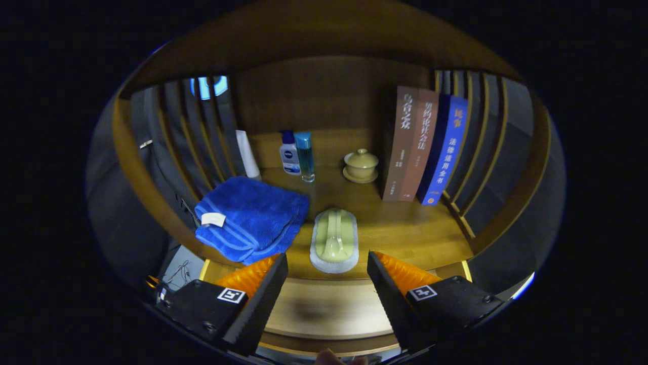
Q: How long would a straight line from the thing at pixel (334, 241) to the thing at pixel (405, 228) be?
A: 15 centimeters
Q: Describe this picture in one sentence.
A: An open gripper reaches toward a wooden shelf holding various household items, seen through a wide-angle lens.
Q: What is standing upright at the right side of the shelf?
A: Thick books
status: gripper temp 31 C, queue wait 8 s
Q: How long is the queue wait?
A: The queue wait is 8 s.
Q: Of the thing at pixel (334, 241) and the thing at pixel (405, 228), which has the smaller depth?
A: the thing at pixel (334, 241)
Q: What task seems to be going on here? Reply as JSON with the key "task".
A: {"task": "picking up or arranging items on a wooden shelf"}
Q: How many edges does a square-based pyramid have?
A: A square-based pyramid has eight edges.
